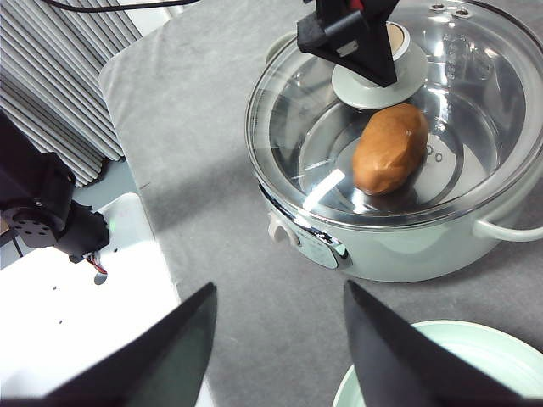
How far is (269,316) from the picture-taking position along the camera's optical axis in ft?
1.313

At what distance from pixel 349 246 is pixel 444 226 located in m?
0.071

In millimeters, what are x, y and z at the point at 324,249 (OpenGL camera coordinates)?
(37, -39, -315)

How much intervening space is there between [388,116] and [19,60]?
52.87 inches

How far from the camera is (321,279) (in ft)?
1.319

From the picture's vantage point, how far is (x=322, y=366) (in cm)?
36.2

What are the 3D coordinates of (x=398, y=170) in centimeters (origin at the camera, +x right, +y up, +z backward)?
(10.4, 2.8, -33.6)

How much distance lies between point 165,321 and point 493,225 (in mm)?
235

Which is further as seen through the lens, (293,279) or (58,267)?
(58,267)

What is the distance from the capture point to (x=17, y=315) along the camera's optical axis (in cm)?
50.3

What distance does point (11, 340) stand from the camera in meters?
0.487

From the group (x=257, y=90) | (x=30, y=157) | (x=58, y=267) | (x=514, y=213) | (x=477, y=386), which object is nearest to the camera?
(x=477, y=386)

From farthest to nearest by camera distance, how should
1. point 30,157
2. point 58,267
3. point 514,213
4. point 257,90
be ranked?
point 58,267 > point 30,157 > point 257,90 > point 514,213

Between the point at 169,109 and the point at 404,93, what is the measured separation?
1.404 ft

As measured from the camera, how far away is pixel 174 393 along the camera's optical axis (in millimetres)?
86

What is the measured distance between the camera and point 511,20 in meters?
0.303

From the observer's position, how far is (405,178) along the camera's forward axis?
1.147ft

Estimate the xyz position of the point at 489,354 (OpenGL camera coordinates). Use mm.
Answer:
(173, -125, -317)

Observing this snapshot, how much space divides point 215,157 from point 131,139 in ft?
0.525

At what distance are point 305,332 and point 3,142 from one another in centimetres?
34.7

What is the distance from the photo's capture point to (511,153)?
26.9 cm

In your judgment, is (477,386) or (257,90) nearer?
(477,386)

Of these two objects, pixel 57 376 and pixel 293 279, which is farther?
pixel 57 376
